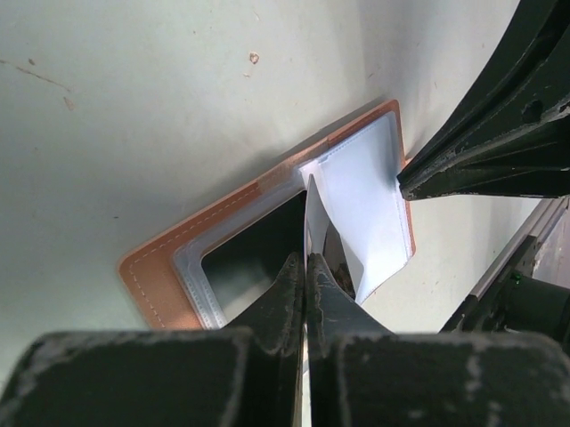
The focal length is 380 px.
Question: Compute the norm of the vector from the spot at 126,40 to the spot at 152,296. Answer in cm.
Answer: 8.0

Question: Compute the norm of the vector from the spot at 345,18 to the spot at 559,31. Answer in cm.
Answer: 8.5

Question: Compute the norm of the vector from the spot at 421,124 to the spot at 296,339. Answer in cm.
Answer: 20.0

Question: Along the viewing direction, how far away is the spot at 296,339 (cm)?
Answer: 6.9

Question: Tell me the distance from the viewpoint to the spot at 559,31. Answer in cm.
Answer: 12.9

Question: The spot at 345,18 and the spot at 152,296: which one is nearer to the camera?
Answer: spot at 152,296

